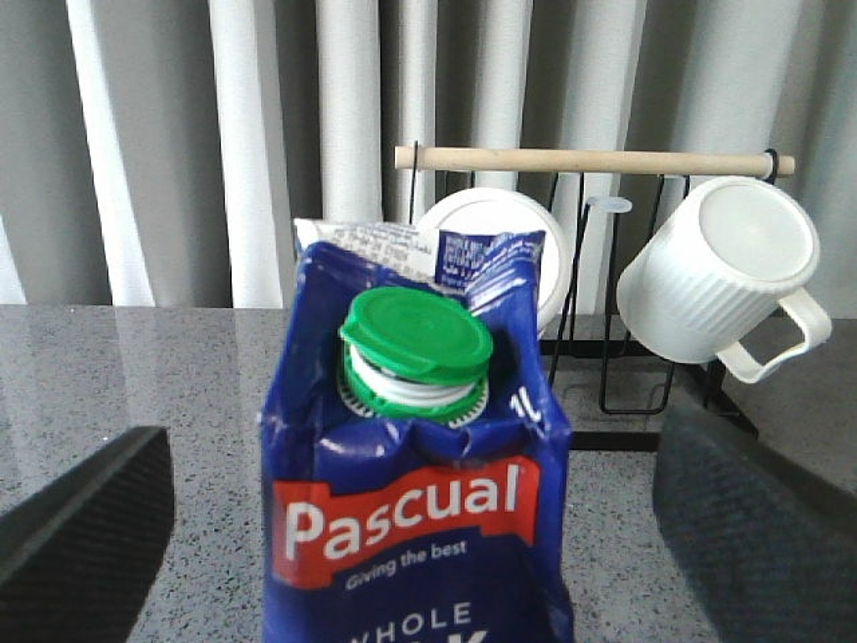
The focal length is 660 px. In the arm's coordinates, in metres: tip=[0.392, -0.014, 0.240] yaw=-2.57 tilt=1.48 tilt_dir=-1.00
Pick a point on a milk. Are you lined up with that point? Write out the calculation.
Milk: at (422, 524)
Spot straight below the gripper: (419, 581)
Gap right in the image ≈ 0.000 m
Gap up in the image ≈ 0.006 m
Image right, in the arm's axes = (cos(yaw), sin(yaw)) = (cos(-2.57), sin(-2.57)) = (-0.841, -0.541)
Image up, in the arm's axes = (-sin(yaw), cos(yaw)) = (0.541, -0.841)
Move = gap right × image right + gap up × image up = 0.000 × (-0.841, -0.541) + 0.006 × (0.541, -0.841) = (0.003, -0.005) m
New position = tip + move = (0.392, -0.014) + (0.003, -0.005) = (0.395, -0.019) m
Distance to move = √(0.003² + (-0.005)²) = 0.006 m
Lined up (within 0.02 m)? 0.006 < 0.02, so yes
